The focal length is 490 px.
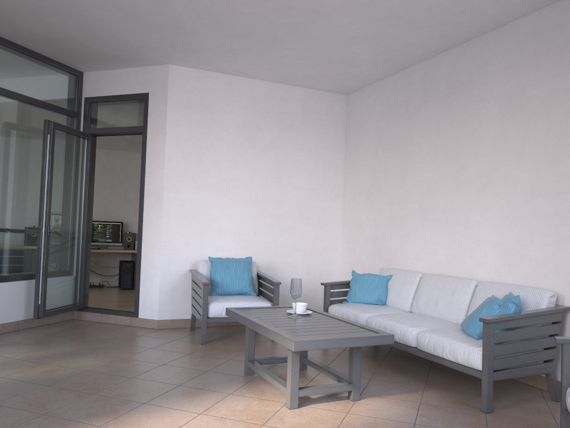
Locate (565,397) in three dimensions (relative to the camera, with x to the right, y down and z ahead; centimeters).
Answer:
(145, 95, 255)

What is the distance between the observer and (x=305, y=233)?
20.0ft

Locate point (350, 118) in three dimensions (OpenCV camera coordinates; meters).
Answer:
(0.84, -1.21, 6.28)

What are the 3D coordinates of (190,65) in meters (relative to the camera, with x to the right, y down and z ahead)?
(-1.04, -1.64, 5.46)

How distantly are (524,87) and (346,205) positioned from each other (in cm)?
275

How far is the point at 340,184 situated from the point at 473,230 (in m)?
2.26

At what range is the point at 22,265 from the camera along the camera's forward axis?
5.14 meters

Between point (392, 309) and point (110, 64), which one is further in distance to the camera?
point (110, 64)

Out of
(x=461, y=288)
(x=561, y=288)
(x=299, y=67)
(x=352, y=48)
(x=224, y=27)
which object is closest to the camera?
(x=561, y=288)

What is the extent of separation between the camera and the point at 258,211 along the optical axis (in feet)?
19.2

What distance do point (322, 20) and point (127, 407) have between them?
3.31 m

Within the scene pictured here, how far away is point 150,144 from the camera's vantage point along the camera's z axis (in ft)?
18.0

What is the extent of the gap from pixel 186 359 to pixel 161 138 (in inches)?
97.8

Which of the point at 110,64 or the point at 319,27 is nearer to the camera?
the point at 319,27

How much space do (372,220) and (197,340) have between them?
7.82ft

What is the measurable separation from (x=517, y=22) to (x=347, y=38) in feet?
4.69

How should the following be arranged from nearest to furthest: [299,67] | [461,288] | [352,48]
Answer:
[461,288] → [352,48] → [299,67]

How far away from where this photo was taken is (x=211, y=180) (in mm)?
5620

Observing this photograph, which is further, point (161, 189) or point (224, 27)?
point (161, 189)

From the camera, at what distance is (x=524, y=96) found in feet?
12.9

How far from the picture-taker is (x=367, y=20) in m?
4.15

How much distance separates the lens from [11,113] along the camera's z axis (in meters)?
4.97

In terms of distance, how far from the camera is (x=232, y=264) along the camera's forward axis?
5.25 m
